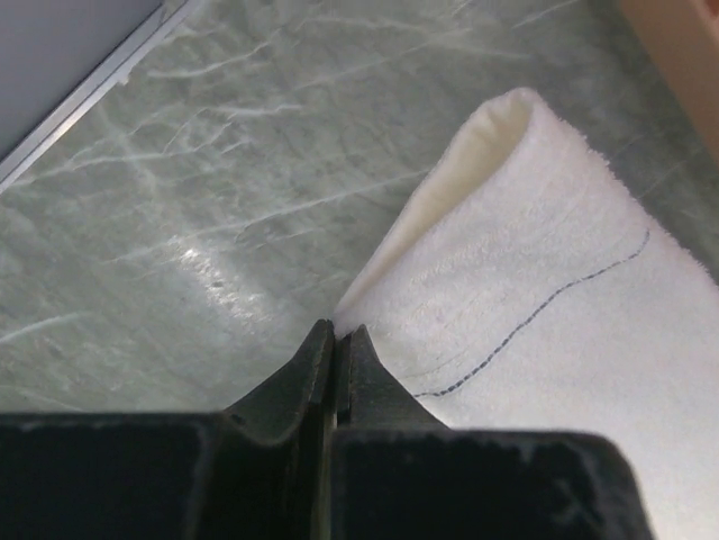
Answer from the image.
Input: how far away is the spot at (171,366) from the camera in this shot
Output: about 25.1 cm
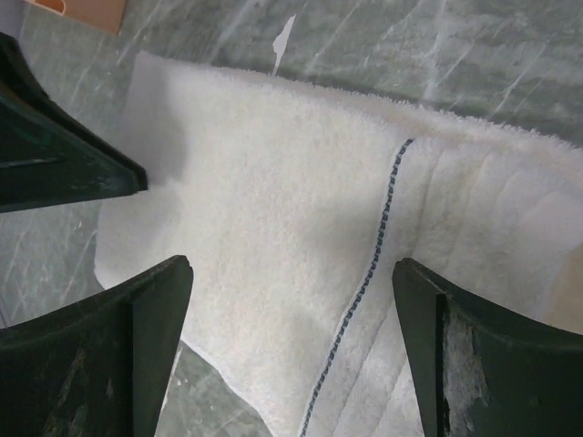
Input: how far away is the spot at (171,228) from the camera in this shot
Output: about 24.6 cm
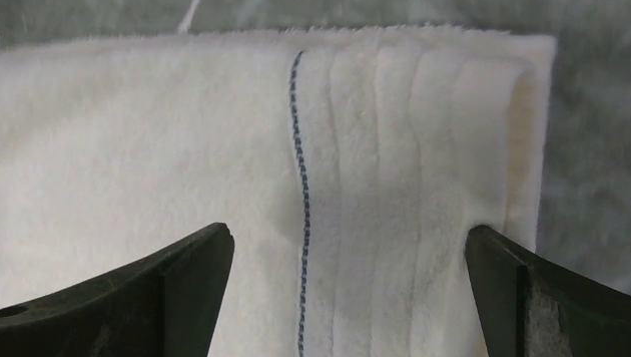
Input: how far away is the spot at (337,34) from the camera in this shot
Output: about 16.0 cm
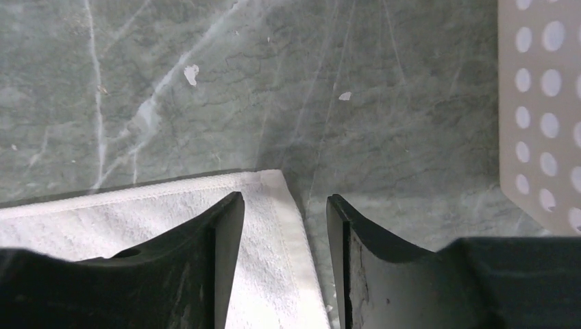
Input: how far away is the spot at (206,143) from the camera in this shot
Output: about 15.7 cm
